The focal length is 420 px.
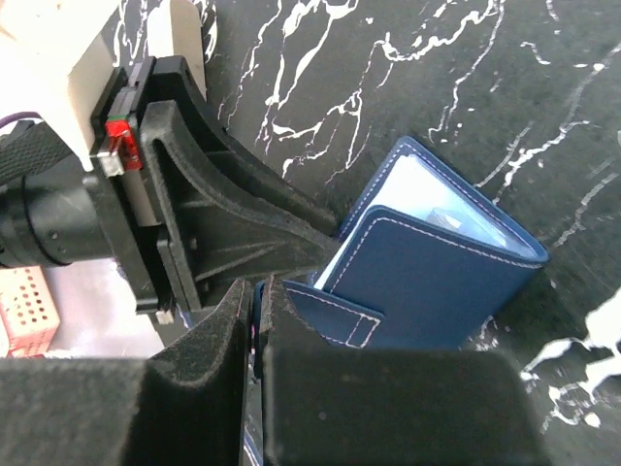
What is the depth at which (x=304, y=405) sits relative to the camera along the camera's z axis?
0.031m

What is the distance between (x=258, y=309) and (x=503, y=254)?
9.8 cm

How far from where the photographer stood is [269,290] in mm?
126

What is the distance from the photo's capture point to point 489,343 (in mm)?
186

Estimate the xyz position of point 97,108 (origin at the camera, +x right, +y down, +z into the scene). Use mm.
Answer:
(-76, -44, 144)

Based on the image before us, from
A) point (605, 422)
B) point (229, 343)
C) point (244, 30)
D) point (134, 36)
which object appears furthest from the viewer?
point (134, 36)

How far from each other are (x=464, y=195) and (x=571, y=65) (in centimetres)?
5.9

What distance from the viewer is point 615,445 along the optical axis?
0.515ft

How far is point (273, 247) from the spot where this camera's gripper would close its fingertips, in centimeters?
5.2

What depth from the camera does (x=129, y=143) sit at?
144 millimetres

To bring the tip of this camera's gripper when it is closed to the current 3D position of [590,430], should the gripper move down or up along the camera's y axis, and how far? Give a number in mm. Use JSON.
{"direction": "down", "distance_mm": 54}

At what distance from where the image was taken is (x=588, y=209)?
0.519ft

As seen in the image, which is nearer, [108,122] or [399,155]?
[108,122]

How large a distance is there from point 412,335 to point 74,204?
14.8cm

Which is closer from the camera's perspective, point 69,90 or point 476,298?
point 69,90

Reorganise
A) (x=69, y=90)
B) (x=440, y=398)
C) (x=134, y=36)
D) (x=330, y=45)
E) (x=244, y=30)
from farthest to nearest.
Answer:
(x=134, y=36) > (x=244, y=30) > (x=330, y=45) > (x=69, y=90) > (x=440, y=398)

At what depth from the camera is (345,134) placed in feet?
0.758

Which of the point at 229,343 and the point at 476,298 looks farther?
the point at 476,298

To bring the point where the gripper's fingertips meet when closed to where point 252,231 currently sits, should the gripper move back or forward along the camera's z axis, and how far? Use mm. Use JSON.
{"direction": "forward", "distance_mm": 41}

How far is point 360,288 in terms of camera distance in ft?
0.518

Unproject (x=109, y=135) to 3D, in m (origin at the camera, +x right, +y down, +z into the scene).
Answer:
(-0.071, -0.034, 0.143)

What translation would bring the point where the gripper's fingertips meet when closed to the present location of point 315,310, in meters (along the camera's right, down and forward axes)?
(0.021, 0.010, 0.011)

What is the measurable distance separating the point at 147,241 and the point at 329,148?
0.380 ft

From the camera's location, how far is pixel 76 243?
0.168 metres

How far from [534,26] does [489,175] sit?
0.058 m

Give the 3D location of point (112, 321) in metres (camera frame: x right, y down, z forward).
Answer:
(-0.243, 0.109, 0.497)

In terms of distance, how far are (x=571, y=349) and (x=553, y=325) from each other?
1.0 cm
